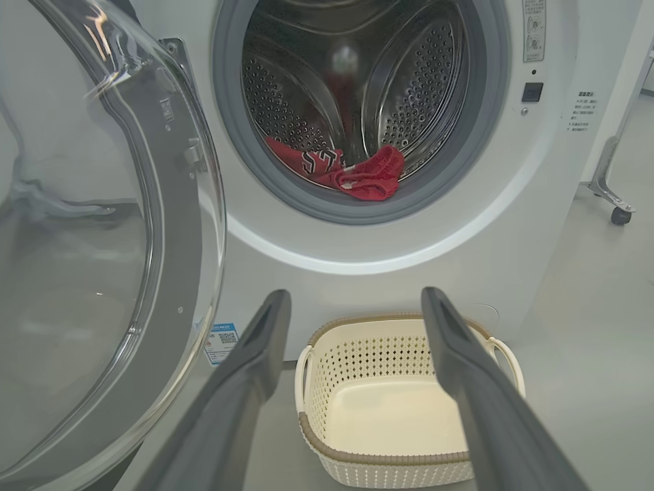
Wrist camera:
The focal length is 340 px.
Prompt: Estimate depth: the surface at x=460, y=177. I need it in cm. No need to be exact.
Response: 41

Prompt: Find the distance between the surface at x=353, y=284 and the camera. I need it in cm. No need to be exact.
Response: 49

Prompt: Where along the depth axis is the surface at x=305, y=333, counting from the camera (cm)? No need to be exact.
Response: 55

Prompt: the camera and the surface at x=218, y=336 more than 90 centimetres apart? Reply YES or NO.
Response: NO

